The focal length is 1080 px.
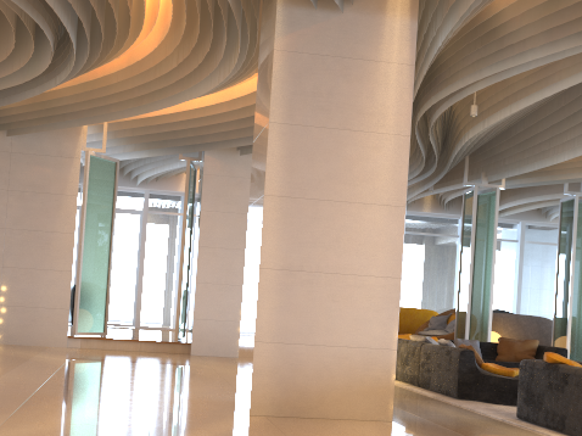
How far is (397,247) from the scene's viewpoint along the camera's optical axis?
9.39 metres

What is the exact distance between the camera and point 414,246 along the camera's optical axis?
2717 centimetres

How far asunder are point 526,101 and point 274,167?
4703mm

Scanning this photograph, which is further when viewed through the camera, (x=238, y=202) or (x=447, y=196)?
(x=447, y=196)

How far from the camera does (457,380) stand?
12.0 metres

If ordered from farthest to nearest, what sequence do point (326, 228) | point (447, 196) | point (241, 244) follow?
point (447, 196) → point (241, 244) → point (326, 228)

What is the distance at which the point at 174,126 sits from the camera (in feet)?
59.9

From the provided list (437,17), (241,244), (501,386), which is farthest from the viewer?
(241,244)

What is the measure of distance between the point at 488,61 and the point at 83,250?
9.70m

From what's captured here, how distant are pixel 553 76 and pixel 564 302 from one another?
930 centimetres

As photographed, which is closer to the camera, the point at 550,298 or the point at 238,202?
the point at 238,202

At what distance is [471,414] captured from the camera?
1041 centimetres

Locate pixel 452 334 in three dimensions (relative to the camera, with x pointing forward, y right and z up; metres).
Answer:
(22.21, 3.36, -2.42)

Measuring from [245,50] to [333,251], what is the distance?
3397mm

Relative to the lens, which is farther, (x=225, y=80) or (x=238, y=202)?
(x=238, y=202)

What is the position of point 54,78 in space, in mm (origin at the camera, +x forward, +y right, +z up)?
(13863, -2959, 1738)

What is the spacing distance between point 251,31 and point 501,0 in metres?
3.18

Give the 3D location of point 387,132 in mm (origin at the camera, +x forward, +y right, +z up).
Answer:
(9449, 848, 747)

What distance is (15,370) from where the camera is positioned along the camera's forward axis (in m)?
12.6

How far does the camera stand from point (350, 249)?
30.6ft

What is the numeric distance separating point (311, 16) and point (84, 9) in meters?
2.68

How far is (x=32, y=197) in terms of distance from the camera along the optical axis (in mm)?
18663

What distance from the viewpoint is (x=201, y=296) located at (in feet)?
61.2
